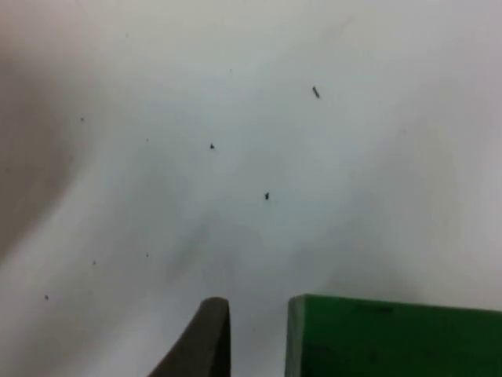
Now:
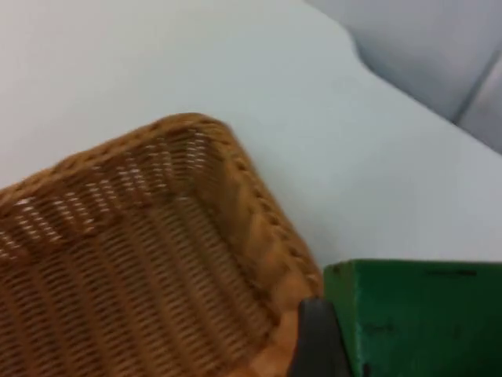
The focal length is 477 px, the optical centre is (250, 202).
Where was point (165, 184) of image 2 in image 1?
out of view
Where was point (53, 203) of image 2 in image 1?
out of view
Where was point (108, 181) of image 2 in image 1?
out of view
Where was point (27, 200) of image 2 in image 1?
out of view
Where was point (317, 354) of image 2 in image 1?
on the gripper
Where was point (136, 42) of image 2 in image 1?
out of view
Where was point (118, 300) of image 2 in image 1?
out of view
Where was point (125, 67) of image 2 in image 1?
out of view
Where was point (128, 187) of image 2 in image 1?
out of view
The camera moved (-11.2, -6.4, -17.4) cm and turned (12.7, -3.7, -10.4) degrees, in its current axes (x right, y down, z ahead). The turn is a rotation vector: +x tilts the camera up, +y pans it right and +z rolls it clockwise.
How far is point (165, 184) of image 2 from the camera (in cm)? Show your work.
Match in image 1: out of view, so can't triangulate
Depth by eye: about 37.0 cm
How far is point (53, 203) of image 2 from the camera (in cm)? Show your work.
Match in image 1: out of view, so can't triangulate
Depth by eye: about 33.5 cm
